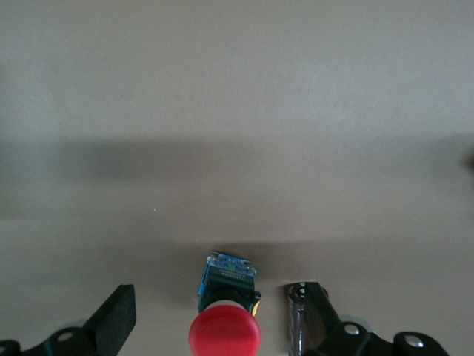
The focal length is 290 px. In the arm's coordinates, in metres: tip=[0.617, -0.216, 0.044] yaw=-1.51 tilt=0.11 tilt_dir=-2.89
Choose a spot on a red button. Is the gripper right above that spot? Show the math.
Red button: pixel (224, 335)
Going straight down, the gripper lands at: (221, 289)
Error right in the picture ≈ 0.002 m
Error up in the picture ≈ -0.012 m
Picture right, in the arm's axes = (cos(yaw), sin(yaw)) = (cos(-1.51), sin(-1.51)) = (0.061, -0.998)
Picture up, in the arm's axes = (-sin(yaw), cos(yaw)) = (0.998, 0.061)
Move = error right × picture right + error up × picture up = 0.002 × (0.061, -0.998) + (-0.012) × (0.998, 0.061) = (-0.012, -0.003) m
Target = tip + move = (0.617, -0.216) + (-0.012, -0.003) = (0.605, -0.219) m
Distance to move = √((-0.012)² + (-0.003)²) = 0.012 m
Lined up (within 0.02 m)? 0.012 < 0.02, so yes
